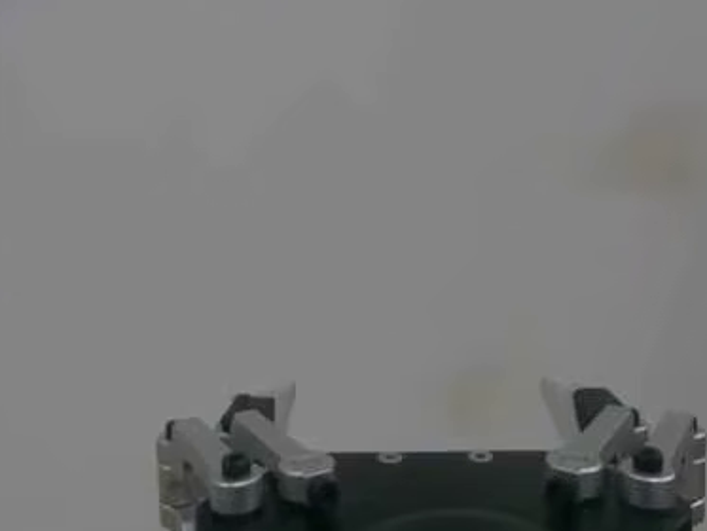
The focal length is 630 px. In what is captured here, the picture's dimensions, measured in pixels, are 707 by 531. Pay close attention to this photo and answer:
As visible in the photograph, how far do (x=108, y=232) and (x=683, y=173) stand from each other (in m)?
0.440

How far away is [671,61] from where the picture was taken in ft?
1.436

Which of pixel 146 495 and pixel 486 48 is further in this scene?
pixel 146 495

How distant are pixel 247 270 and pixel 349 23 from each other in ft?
0.655

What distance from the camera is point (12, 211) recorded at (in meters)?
0.507

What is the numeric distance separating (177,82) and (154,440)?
0.928 feet

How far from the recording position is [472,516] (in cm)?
14.1

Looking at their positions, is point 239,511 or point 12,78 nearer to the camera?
point 239,511

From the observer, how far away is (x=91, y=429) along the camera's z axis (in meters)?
0.525

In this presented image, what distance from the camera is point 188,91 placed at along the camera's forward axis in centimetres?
47.6

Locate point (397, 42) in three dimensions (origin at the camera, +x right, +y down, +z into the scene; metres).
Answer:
(0.032, -0.162, 0.452)

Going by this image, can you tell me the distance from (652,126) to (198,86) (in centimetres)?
34.0

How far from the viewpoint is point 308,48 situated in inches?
18.12

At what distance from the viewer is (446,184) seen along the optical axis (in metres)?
0.468

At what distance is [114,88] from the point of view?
18.95 inches

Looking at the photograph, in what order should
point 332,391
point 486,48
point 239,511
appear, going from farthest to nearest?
point 332,391
point 486,48
point 239,511

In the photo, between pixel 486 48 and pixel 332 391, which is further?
pixel 332 391

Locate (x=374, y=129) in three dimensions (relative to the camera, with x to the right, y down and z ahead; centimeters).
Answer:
(1.6, -10.1, 46.6)

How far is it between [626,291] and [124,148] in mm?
398

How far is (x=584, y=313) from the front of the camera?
1.549 feet

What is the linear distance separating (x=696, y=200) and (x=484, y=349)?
195 millimetres

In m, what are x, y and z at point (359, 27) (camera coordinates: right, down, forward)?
(0.005, -0.173, 0.453)

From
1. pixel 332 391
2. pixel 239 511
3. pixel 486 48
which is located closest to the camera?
pixel 239 511
